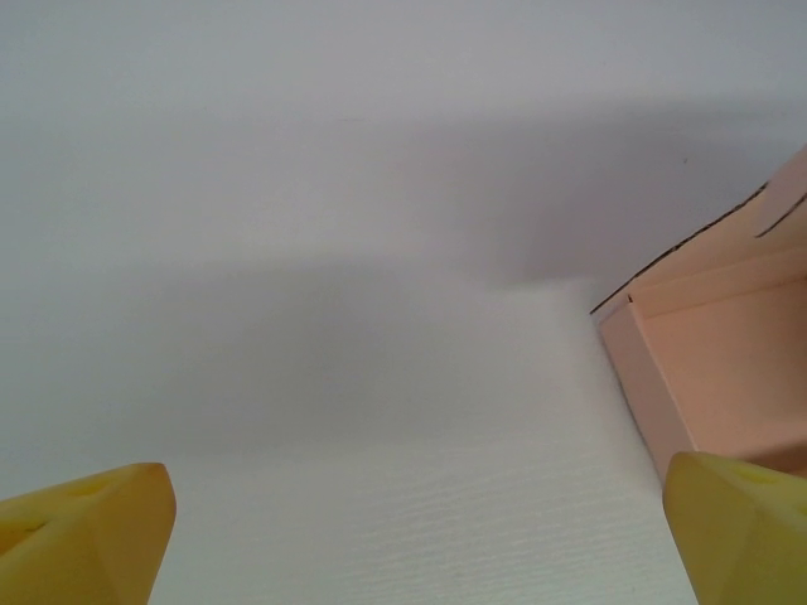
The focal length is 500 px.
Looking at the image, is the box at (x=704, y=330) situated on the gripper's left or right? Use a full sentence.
To line up with the box, the gripper must shift right.
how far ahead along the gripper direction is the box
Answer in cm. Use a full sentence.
Along the gripper's pointing direction, the box lies ahead of the fingertips by 18.7cm.
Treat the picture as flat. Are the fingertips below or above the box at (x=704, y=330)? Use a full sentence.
The fingertips appear below the box at (x=704, y=330) in the picture.
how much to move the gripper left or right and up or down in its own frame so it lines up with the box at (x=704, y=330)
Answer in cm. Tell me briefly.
Move the gripper 17.5cm right and 7.1cm down.
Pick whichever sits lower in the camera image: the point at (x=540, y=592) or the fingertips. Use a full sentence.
In the camera image, the point at (x=540, y=592) appears lower than the fingertips.
